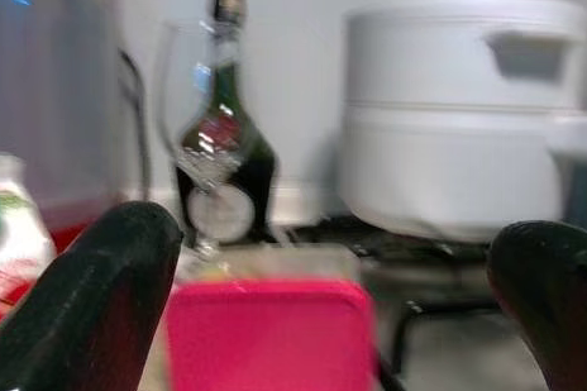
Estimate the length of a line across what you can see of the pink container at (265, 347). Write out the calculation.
Actual size ≈ 9.1 cm
Edge pixels: (166, 347), (372, 347)
Size in pixels = 372 - 166 = 206 px
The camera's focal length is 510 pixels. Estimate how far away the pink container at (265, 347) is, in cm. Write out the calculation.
Depth = focal length * actual size / size in pixels = 510 * 9.1 / 206 = 22.5 cm
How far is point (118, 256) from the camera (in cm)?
7.2
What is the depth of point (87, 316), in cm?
6.2
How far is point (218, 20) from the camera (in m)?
0.469
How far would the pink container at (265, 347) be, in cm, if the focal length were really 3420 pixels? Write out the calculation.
Depth = focal length * actual size / size in pixels = 3420 * 9.1 / 206 = 151.1 cm
